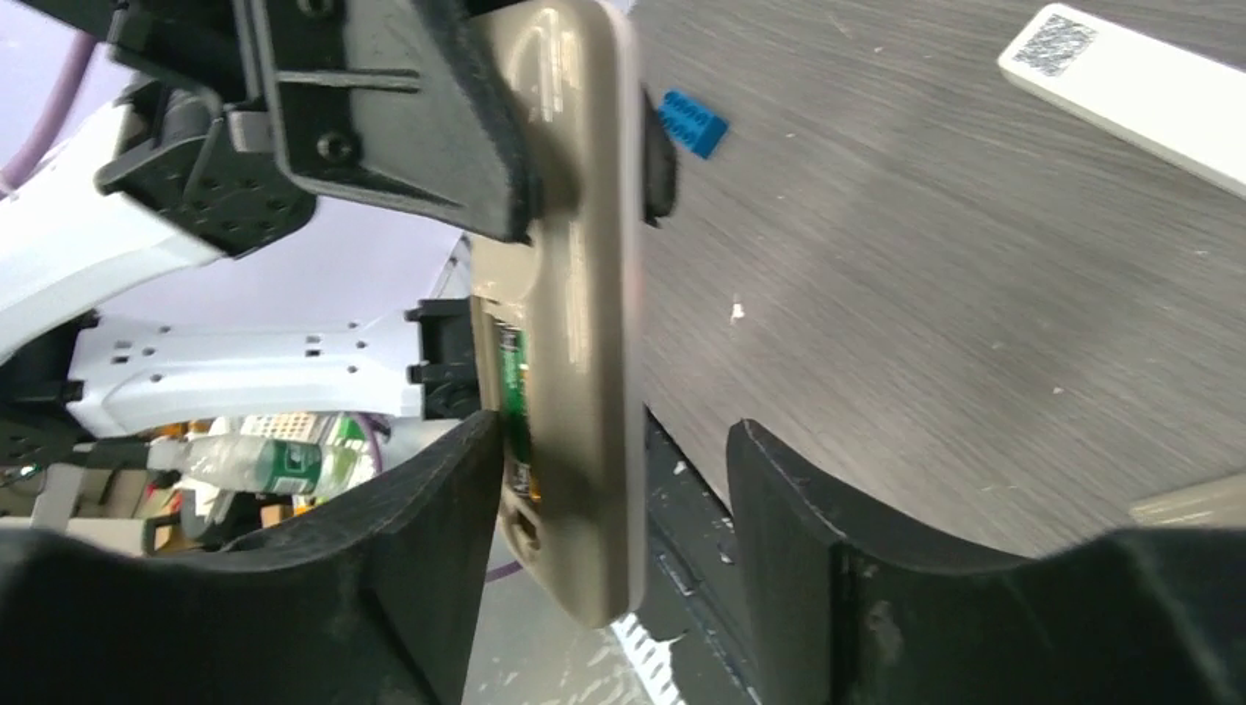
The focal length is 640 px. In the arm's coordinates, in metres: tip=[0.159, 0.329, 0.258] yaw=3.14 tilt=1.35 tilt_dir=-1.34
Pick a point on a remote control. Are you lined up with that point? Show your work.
Remote control: pixel (566, 294)
Spot straight below the gripper: (613, 426)
Error right in the picture ≈ 0.024 m (measured parallel to the ground, though from here the point appears left of the landing spot)
Error up in the picture ≈ 0.014 m
Picture right, in the arm's axes = (cos(yaw), sin(yaw)) = (cos(3.14), sin(3.14)) = (-1.000, 0.002)
Picture up, in the arm's axes = (-sin(yaw), cos(yaw)) = (-0.002, -1.000)
Move = error right * picture right + error up * picture up = 0.024 * (-1.000, 0.002) + 0.014 * (-0.002, -1.000) = (-0.024, -0.014) m
New position = tip + move = (0.159, 0.329) + (-0.024, -0.014) = (0.135, 0.315) m
Length of the move = sqrt((-0.024)^2 + (-0.014)^2) = 0.028 m
Lined up (within 0.02 m)? 0.028 >= 0.02, so no
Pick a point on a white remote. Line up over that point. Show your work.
White remote: pixel (1139, 88)
Spot straight below the gripper: (613, 426)
Error right in the picture ≈ 0.107 m
Error up in the picture ≈ 0.171 m
Picture right, in the arm's axes = (cos(yaw), sin(yaw)) = (cos(3.14), sin(3.14)) = (-1.000, 0.002)
Picture up, in the arm's axes = (-sin(yaw), cos(yaw)) = (-0.002, -1.000)
Move = error right * picture right + error up * picture up = 0.107 * (-1.000, 0.002) + 0.171 * (-0.002, -1.000) = (-0.107, -0.171) m
New position = tip + move = (0.159, 0.329) + (-0.107, -0.171) = (0.052, 0.158) m
Length of the move = sqrt((-0.107)^2 + (-0.171)^2) = 0.202 m
Lined up already (within 0.02 m)? 0.202 >= 0.02, so no
